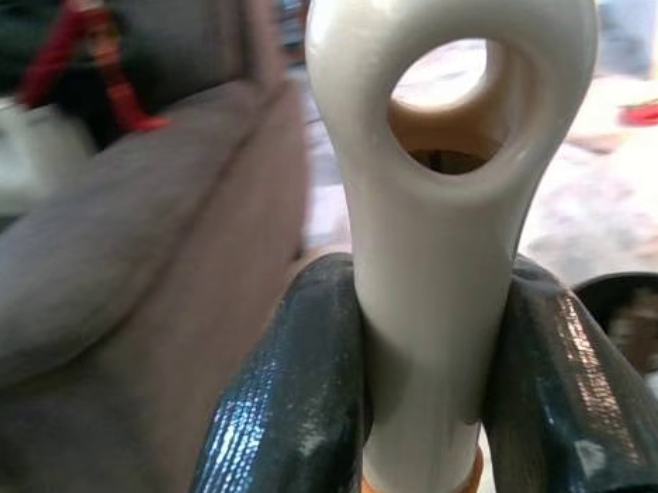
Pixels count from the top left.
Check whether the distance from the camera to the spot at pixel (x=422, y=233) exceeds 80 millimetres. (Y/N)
N

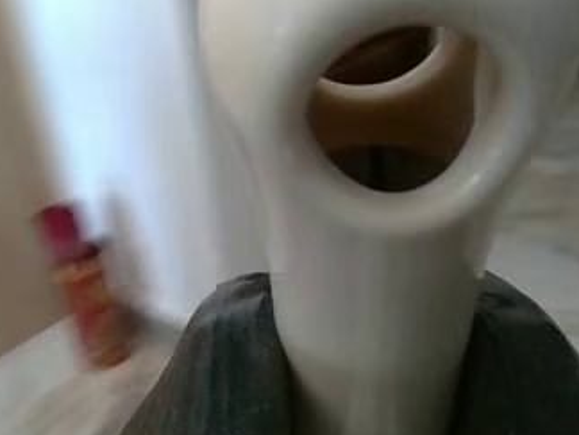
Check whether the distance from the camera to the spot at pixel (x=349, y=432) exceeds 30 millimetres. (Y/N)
Y

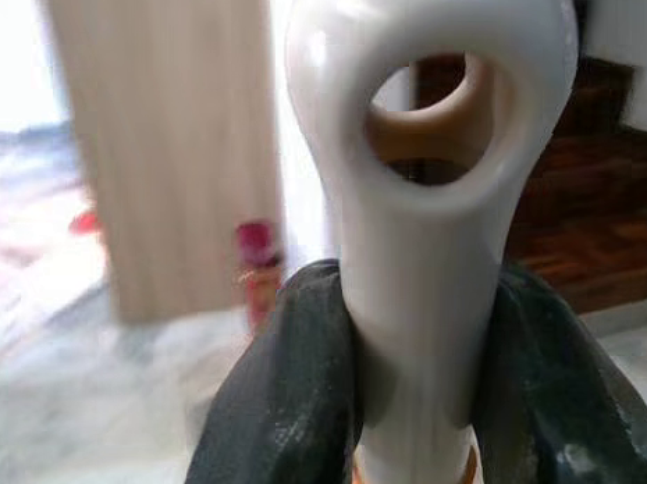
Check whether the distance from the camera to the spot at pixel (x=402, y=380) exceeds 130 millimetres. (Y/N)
N

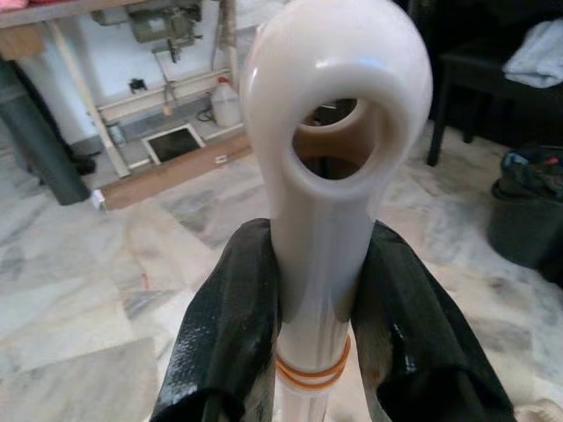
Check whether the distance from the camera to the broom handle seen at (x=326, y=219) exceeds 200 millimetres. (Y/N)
N

